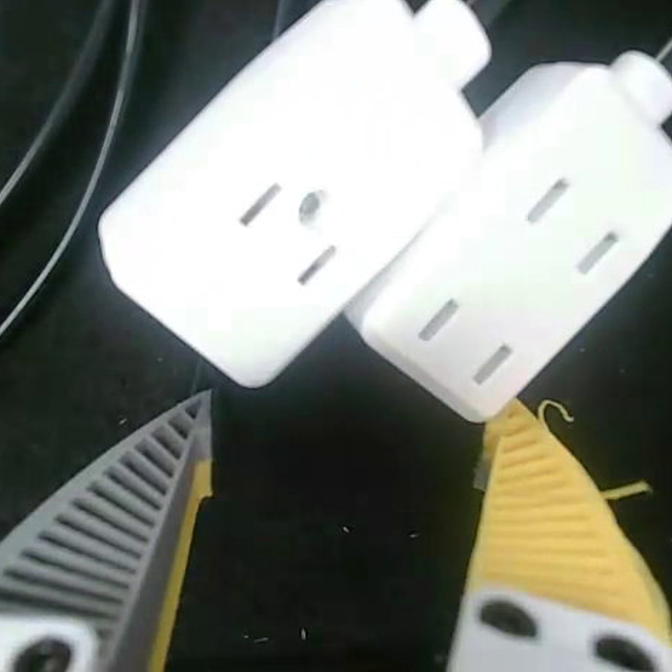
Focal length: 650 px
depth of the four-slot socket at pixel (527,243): 0.092m
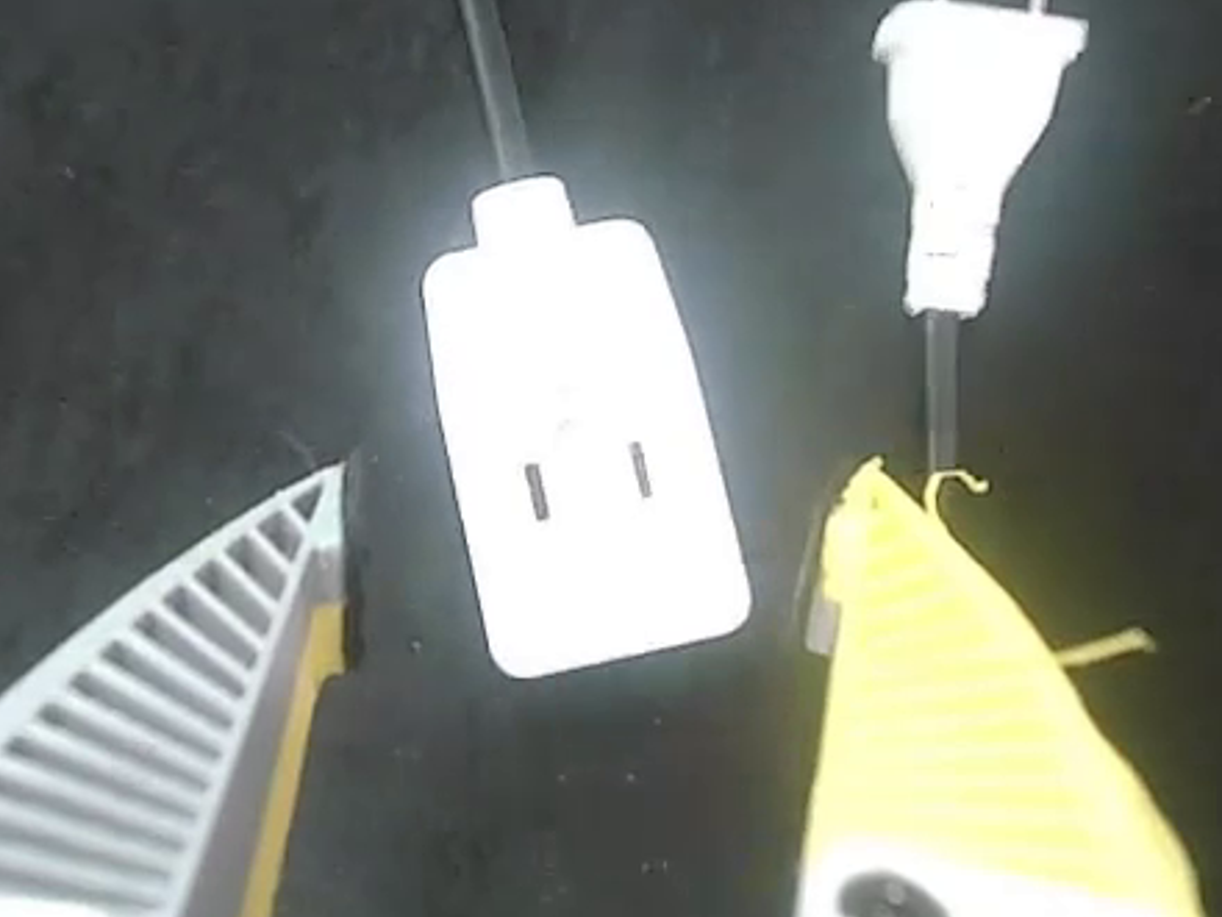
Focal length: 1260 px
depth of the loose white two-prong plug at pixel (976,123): 0.162m
